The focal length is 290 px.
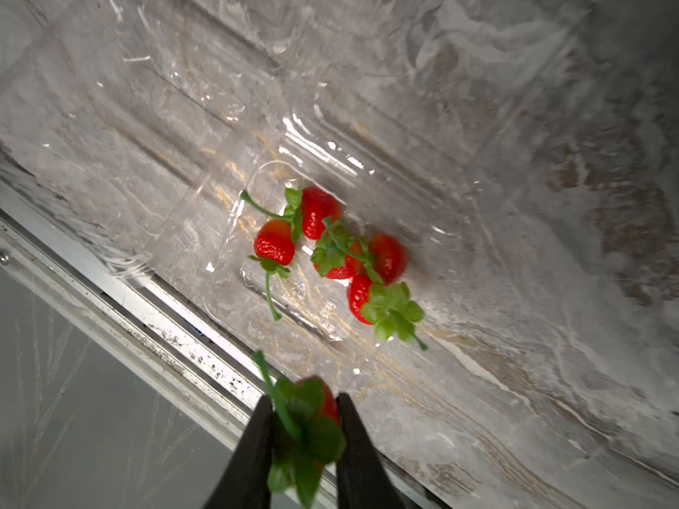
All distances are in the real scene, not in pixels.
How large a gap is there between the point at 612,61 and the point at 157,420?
36.1cm

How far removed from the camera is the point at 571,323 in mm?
167

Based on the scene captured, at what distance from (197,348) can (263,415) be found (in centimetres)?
15.8

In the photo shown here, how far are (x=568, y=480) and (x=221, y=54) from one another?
316 mm

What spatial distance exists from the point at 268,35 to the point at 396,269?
131mm

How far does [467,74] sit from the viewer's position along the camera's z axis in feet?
0.451

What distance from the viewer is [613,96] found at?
13.5 centimetres

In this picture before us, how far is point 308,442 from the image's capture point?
0.254ft

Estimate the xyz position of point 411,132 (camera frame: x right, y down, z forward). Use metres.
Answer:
(0.035, -0.057, 0.147)

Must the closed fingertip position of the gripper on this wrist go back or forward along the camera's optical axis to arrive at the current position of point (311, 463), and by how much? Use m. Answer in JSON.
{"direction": "back", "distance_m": 0.019}

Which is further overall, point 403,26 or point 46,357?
point 46,357

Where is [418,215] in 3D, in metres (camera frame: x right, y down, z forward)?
(0.041, -0.020, 0.160)

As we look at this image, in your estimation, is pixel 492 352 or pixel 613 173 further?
pixel 492 352

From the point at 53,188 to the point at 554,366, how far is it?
0.345 meters

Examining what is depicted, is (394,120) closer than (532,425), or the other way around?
(394,120)

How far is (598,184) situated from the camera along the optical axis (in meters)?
0.146

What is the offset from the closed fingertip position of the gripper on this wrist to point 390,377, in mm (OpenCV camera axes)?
(42, 26, 99)

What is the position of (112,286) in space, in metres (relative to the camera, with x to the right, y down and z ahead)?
(-0.177, 0.023, 0.204)

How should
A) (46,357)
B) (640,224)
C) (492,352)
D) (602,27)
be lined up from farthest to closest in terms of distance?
1. (46,357)
2. (492,352)
3. (640,224)
4. (602,27)

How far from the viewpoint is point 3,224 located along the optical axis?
0.200 metres

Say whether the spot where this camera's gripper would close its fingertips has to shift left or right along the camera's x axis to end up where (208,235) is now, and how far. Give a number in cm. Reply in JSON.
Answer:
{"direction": "left", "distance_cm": 7.7}

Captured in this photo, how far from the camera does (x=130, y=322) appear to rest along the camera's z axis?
0.214 m

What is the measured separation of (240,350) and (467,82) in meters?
0.204

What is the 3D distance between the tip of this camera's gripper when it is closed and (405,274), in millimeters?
97

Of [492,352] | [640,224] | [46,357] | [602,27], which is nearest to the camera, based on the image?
[602,27]

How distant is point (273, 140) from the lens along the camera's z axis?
157 mm

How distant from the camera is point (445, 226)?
0.160m
